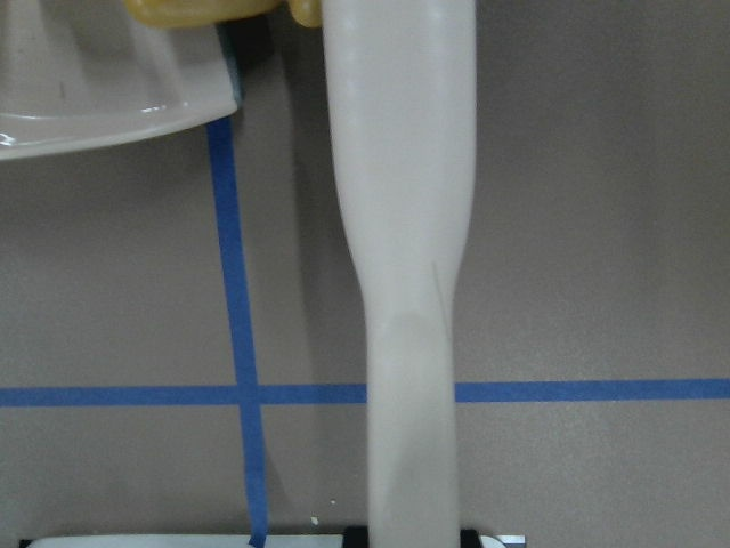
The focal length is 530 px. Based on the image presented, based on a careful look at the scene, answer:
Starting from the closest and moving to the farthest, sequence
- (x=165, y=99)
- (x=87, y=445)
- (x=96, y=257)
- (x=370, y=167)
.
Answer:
(x=370, y=167), (x=165, y=99), (x=96, y=257), (x=87, y=445)

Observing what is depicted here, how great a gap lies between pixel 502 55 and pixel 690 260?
0.377 ft

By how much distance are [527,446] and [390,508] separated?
136mm

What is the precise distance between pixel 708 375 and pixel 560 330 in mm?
69

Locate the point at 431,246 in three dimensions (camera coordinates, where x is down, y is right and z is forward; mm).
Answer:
(-6, 16, 127)

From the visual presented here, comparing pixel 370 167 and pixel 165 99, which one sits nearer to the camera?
pixel 370 167

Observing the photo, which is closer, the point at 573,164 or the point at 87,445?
the point at 573,164

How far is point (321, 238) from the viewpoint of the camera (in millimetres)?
223

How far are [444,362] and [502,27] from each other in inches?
5.33

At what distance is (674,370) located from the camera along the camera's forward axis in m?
0.232

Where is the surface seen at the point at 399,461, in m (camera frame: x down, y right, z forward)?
(0.047, 0.008, 0.130)

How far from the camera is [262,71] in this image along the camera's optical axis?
205mm

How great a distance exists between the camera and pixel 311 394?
0.244 metres

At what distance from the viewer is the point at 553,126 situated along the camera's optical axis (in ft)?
0.676

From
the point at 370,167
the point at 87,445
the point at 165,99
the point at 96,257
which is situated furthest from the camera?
the point at 87,445

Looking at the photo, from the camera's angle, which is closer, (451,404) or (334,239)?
(451,404)

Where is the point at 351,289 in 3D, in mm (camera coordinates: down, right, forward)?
(7, -6, 229)

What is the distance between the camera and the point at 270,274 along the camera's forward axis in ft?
0.750

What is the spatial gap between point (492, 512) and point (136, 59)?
25.5cm

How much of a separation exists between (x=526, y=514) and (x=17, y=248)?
26.5cm

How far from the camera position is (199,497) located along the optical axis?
263 mm

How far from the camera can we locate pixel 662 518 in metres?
0.254

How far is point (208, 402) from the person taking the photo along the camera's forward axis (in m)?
0.248
